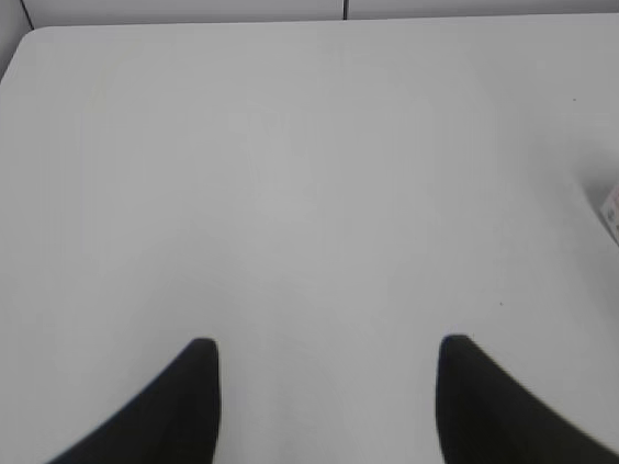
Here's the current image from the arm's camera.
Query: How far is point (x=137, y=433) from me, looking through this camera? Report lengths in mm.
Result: Around 83 mm.
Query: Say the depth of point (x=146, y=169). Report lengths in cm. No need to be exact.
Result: 51 cm or so.
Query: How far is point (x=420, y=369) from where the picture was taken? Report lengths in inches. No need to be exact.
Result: 15 in or so.
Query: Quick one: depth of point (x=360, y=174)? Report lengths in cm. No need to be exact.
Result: 51 cm or so.
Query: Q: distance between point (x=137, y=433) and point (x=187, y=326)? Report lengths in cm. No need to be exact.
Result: It comes to 33 cm.
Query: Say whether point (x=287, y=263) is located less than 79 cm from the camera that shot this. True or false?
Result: True
